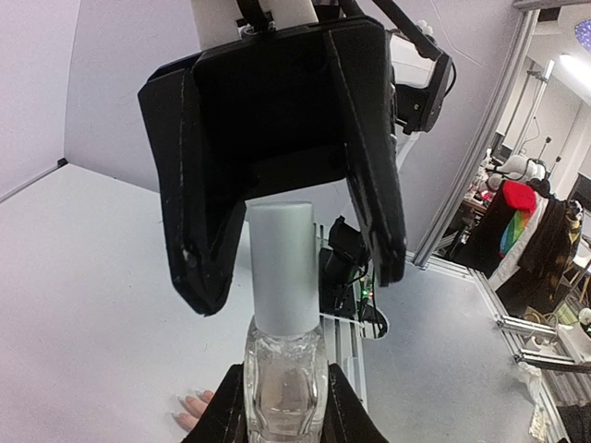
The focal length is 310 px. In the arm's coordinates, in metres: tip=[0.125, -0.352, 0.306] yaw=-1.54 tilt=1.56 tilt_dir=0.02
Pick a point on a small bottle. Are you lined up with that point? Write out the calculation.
Small bottle: at (286, 364)
Spot straight below the gripper: (288, 374)
Offset right in the picture ≈ -0.007 m
Offset up in the picture ≈ -0.016 m (measured in the arm's xy plane; from this camera angle, the point appears above the landing spot)
Picture right, in the arm's axes = (cos(yaw), sin(yaw)) = (cos(-1.54), sin(-1.54)) = (0.031, -1.000)
Picture up, in the arm's axes = (-sin(yaw), cos(yaw)) = (1.000, 0.031)
Move = offset right × picture right + offset up × picture up = -0.007 × (0.031, -1.000) + (-0.016) × (1.000, 0.031) = (-0.016, 0.007) m
Target = tip + move = (0.125, -0.352) + (-0.016, 0.007) = (0.109, -0.345) m
Distance to move = √((-0.016)² + 0.007²) = 0.017 m
Lined up (within 0.02 m)? 0.017 < 0.02, so yes
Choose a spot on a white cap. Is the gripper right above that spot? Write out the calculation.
White cap: at (282, 226)
Spot straight below the gripper: (288, 374)
Offset right in the picture ≈ -0.017 m
Offset up in the picture ≈ -0.001 m
Picture right, in the arm's axes = (cos(yaw), sin(yaw)) = (cos(-1.54), sin(-1.54)) = (0.031, -1.000)
Picture up, in the arm's axes = (-sin(yaw), cos(yaw)) = (1.000, 0.031)
Move = offset right × picture right + offset up × picture up = -0.017 × (0.031, -1.000) + (-0.001) × (1.000, 0.031) = (-0.002, 0.017) m
Target = tip + move = (0.125, -0.352) + (-0.002, 0.017) = (0.123, -0.335) m
Distance to move = √((-0.002)² + 0.017²) = 0.017 m
Lined up (within 0.02 m)? 0.017 < 0.02, so yes
